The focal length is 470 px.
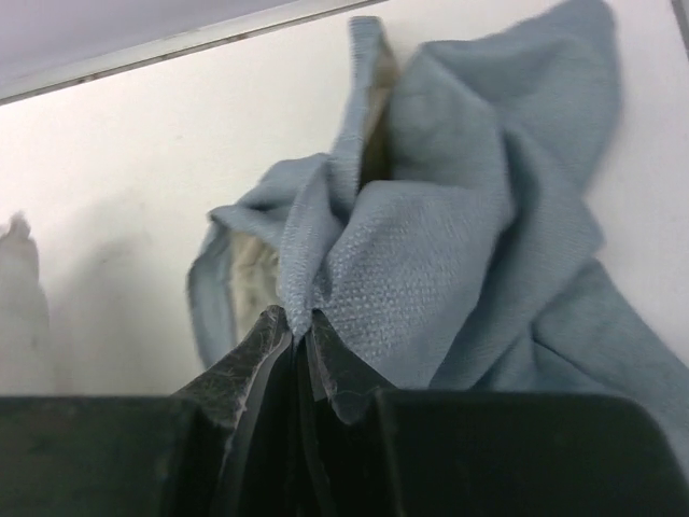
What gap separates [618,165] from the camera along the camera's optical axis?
0.39 m

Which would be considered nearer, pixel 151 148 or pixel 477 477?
pixel 477 477

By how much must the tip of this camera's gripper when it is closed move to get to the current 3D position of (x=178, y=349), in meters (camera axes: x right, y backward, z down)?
(-0.131, -0.251, 0.062)

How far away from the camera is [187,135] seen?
441mm

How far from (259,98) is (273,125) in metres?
0.03

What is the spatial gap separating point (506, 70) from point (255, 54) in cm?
23.6

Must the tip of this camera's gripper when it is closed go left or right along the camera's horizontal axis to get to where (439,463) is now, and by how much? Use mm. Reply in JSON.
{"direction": "right", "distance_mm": 22}

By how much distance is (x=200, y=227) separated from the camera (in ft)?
1.36

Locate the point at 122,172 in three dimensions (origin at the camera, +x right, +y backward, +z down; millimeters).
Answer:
(-219, -440, -84)

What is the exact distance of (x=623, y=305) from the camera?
33.4cm

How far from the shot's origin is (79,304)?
0.42m

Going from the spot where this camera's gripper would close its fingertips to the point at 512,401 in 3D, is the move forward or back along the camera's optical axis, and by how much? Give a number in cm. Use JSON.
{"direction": "back", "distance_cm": 11.5}

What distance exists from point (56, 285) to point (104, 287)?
5.4 centimetres

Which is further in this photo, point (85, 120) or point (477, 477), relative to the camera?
point (85, 120)

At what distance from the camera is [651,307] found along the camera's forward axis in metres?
0.37

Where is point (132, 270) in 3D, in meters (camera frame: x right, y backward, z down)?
(-0.196, -0.417, 0.012)

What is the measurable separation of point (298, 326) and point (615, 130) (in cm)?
37.6

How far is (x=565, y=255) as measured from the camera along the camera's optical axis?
1.079ft

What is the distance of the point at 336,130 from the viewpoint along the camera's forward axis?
420 millimetres

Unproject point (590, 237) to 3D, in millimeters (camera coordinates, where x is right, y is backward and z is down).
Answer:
(172, -341, -15)

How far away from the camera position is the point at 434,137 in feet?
1.10

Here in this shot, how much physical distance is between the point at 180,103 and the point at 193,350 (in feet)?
0.80

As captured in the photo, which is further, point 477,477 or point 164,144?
point 164,144

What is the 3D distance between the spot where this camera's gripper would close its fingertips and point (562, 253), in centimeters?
24.3

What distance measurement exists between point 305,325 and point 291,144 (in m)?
0.33
